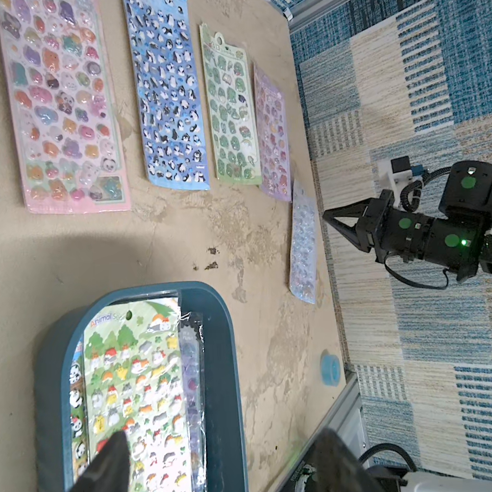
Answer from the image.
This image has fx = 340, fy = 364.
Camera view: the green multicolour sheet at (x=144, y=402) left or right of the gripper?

left

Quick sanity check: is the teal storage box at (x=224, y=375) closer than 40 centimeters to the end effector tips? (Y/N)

Y

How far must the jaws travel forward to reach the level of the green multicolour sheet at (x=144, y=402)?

~5.5 inches

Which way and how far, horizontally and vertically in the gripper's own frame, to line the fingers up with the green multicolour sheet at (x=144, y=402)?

left 2.7 inches, down 5.8 inches

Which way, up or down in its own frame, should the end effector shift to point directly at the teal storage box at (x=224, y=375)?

down

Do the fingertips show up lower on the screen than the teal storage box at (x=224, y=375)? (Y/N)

Y

